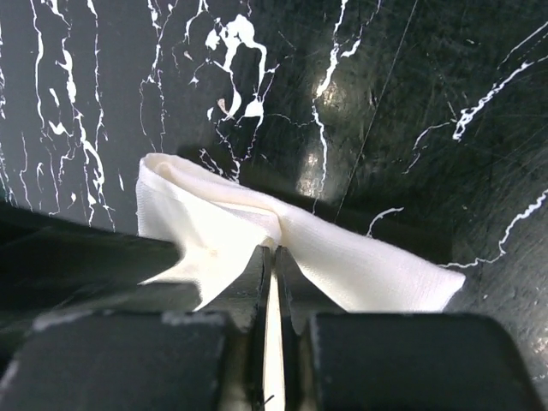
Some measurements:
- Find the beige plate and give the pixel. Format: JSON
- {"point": null}
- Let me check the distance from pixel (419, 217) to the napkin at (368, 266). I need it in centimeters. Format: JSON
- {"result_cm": 2.7}
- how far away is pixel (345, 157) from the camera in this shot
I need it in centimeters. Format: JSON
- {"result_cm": 13.0}
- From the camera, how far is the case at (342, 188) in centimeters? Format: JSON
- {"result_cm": null}
